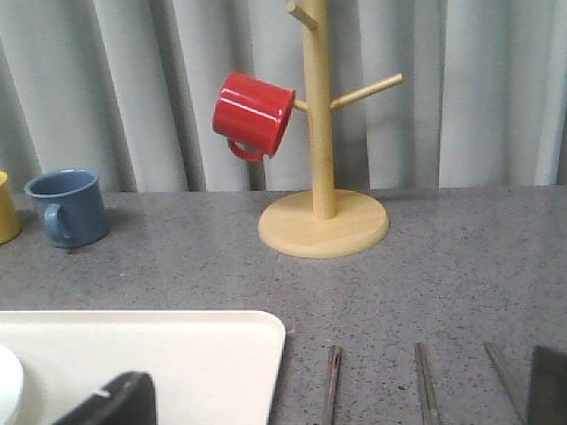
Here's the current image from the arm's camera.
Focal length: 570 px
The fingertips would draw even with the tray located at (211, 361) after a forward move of 306 mm.
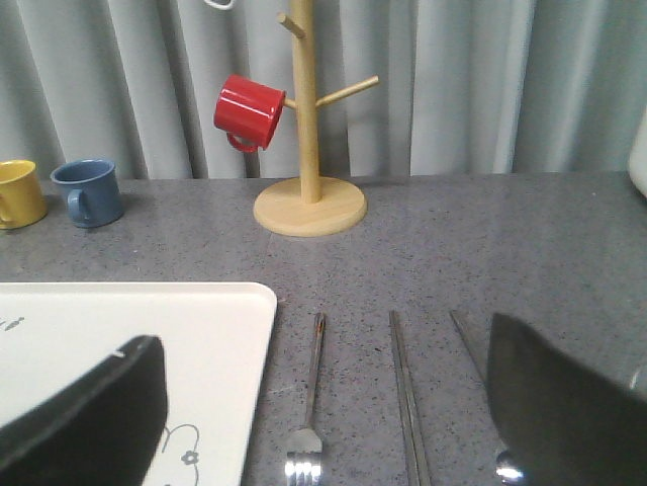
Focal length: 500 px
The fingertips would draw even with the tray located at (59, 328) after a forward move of 306 mm.
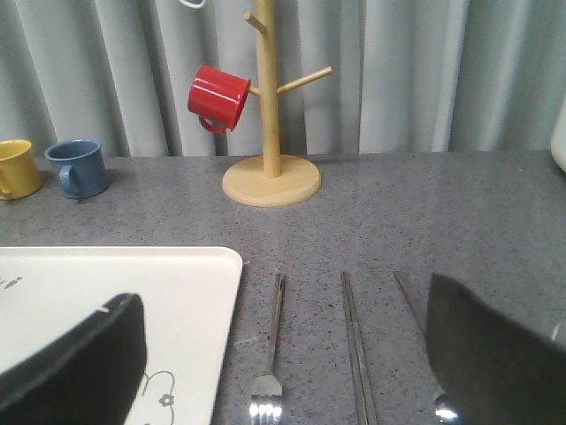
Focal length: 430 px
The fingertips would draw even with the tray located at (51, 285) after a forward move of 309 mm.
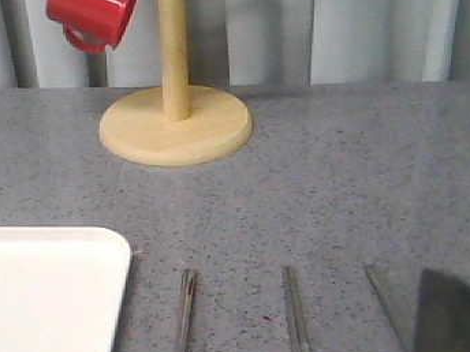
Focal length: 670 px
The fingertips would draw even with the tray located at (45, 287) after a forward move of 306 mm.
